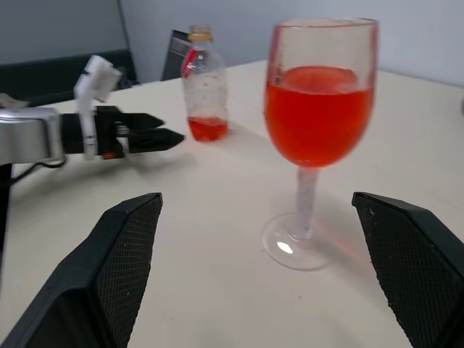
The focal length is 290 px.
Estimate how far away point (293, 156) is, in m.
0.190
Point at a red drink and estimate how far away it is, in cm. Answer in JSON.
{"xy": [317, 110], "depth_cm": 16.3}
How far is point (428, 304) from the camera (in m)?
0.064
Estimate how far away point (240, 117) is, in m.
0.506
